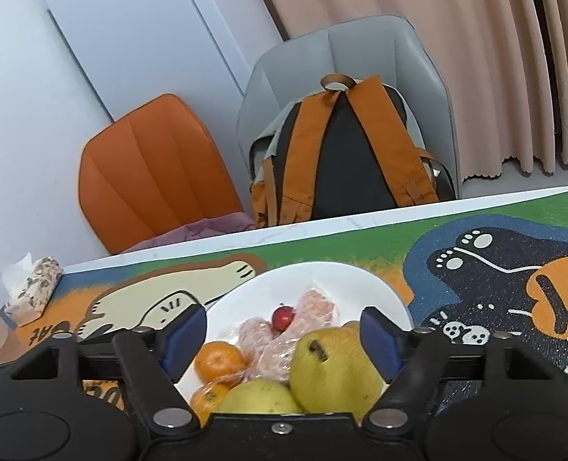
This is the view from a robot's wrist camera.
Where along the depth axis is point (55, 105), counting from the camera? Reply in plain English.
It's about 96.1 centimetres away.
Where along the depth axis is point (476, 264), counting from the camera? Reply in plain English.
It's about 30.0 centimetres away.
Where along the depth axis is point (508, 363), counting from the camera? Reply in plain English.
It's about 7.8 centimetres away.
